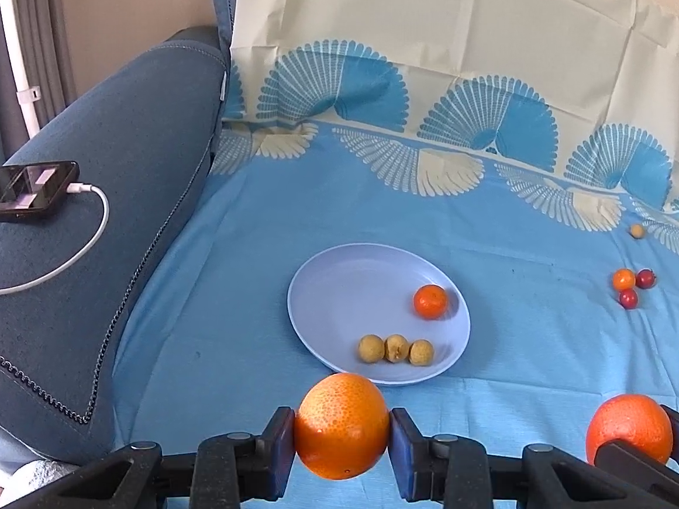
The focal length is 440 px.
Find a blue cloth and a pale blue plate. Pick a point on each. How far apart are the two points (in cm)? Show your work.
Blue cloth: pixel (211, 353), depth ≈ 41.6 cm
Pale blue plate: pixel (348, 293), depth ≈ 48.8 cm
Difference across the image ≈ 14.9 cm
Depth difference = 48.8 − 41.6 = 7.2 cm
Distance = √(difference across the image² + depth difference²) = √(14.9² + 7.2²) = 16.5 cm
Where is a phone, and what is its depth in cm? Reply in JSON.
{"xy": [10, 192], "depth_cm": 28.7}
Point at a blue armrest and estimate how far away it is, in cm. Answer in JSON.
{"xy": [16, 371], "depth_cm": 23.8}
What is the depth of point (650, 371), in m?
0.465
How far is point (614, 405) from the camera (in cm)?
14.0
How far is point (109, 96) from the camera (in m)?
0.450
